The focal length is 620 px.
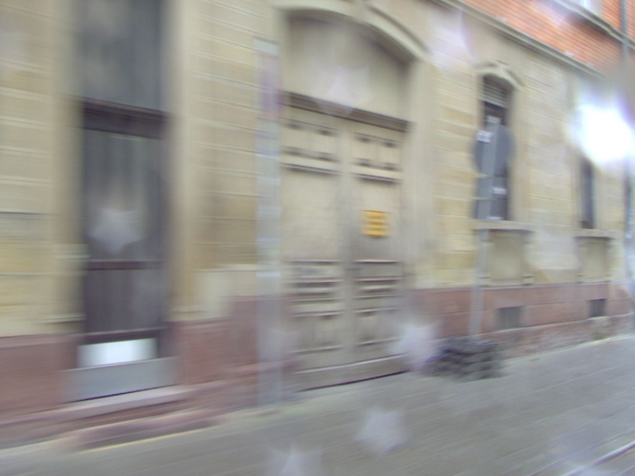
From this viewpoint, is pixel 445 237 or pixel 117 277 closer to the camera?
pixel 117 277

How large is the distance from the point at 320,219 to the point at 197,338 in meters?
2.14

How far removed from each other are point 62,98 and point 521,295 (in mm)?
6922

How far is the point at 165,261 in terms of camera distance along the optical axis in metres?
5.28

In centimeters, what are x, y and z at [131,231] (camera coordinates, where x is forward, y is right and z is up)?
(599, -182, 7)

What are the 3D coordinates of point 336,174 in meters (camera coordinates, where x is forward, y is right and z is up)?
(6.93, 0.20, 0.68)

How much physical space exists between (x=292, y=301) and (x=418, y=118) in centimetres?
288

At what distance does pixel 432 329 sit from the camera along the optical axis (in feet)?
24.7

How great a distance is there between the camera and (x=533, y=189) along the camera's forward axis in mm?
9672

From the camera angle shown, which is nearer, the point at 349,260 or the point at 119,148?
the point at 119,148

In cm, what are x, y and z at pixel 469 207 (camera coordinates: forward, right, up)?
(832, 196, 37)

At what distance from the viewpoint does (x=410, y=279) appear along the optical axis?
7744 mm

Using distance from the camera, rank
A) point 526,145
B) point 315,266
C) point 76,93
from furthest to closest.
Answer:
point 526,145, point 315,266, point 76,93

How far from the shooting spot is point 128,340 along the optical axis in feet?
16.3

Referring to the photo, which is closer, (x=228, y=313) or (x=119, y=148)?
(x=119, y=148)

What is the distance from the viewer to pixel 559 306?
9929 millimetres

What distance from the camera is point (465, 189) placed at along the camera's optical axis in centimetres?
832

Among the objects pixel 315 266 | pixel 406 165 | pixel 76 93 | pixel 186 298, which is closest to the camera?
pixel 76 93

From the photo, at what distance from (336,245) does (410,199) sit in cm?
145

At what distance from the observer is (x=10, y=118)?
4.23m

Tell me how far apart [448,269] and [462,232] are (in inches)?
22.3

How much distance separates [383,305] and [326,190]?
152 centimetres

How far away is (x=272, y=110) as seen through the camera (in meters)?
5.62
